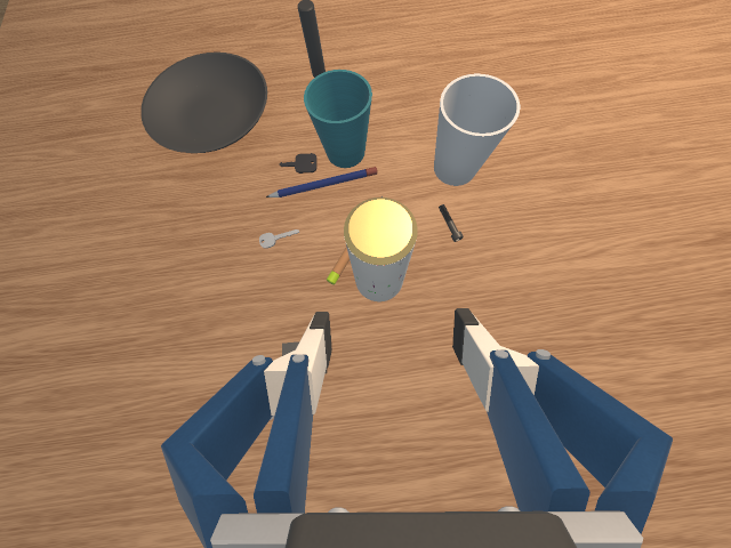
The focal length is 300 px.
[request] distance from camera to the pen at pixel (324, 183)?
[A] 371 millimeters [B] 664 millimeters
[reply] [A]
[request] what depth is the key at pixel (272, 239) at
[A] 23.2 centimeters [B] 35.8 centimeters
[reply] [B]
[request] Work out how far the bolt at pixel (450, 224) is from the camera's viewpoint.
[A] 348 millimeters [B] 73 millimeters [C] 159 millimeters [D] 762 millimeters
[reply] [A]
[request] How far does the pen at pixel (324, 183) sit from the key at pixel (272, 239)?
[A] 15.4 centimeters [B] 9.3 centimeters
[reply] [B]
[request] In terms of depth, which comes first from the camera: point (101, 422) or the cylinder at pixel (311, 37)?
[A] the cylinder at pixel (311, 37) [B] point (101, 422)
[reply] [B]
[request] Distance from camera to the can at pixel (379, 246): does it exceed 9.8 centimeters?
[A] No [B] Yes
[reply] [B]
